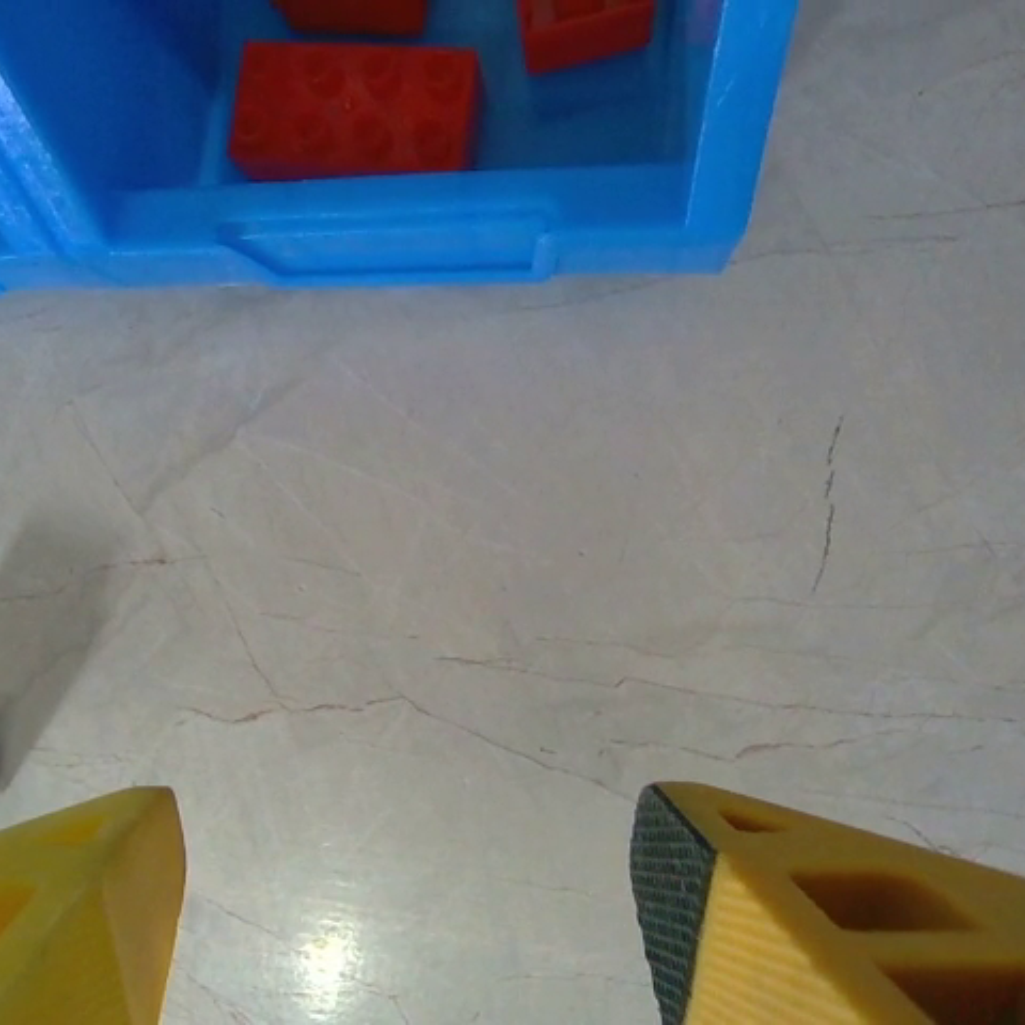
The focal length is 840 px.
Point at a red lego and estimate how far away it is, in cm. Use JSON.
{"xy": [323, 107], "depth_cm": 22.0}
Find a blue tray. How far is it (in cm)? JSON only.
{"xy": [75, 112], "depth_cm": 18.0}
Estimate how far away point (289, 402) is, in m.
0.245
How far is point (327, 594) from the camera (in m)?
0.243
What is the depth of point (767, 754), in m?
0.216
